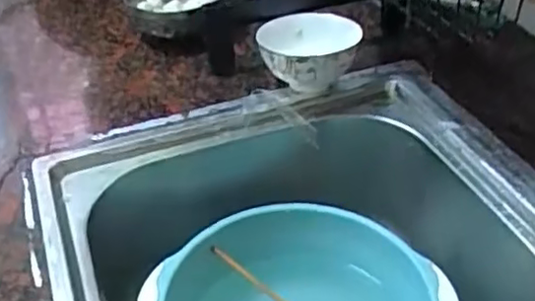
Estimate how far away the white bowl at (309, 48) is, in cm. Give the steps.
Edges: (254, 37), (363, 37)
Physical size ≈ 13.1 cm
Size in the image = 363 − 254 = 109 px
Focal length ≈ 650 px
Depth = focal length × physical size / size in the image = 650 × 13.1 / 109 = 78.1 cm
